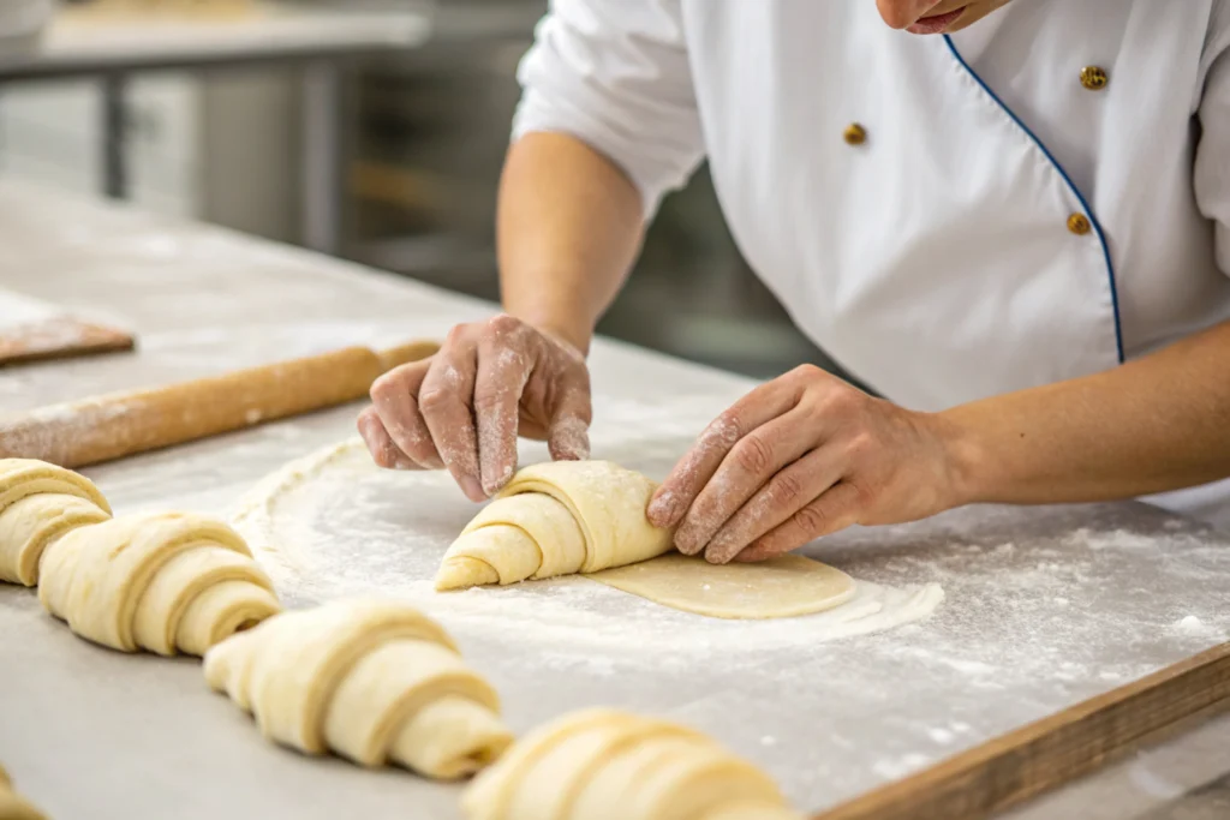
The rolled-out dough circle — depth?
103.0 cm
